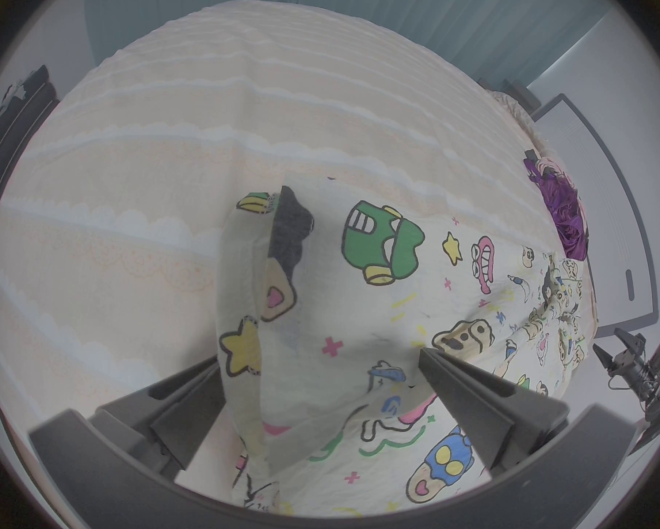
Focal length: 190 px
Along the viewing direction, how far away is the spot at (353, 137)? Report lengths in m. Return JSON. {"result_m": 0.133}
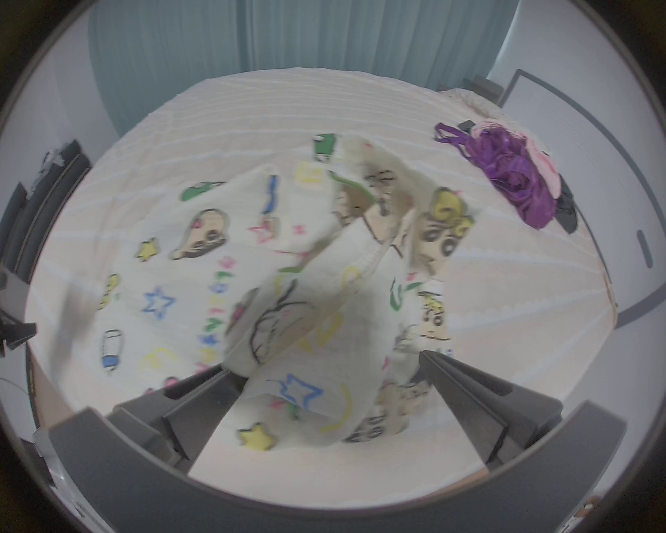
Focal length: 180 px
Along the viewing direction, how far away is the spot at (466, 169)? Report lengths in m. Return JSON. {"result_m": 0.264}
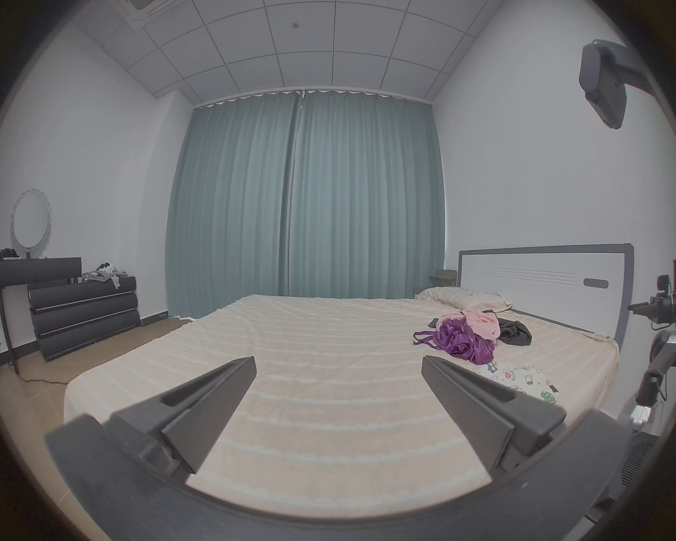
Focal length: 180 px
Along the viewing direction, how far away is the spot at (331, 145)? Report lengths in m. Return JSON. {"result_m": 1.753}
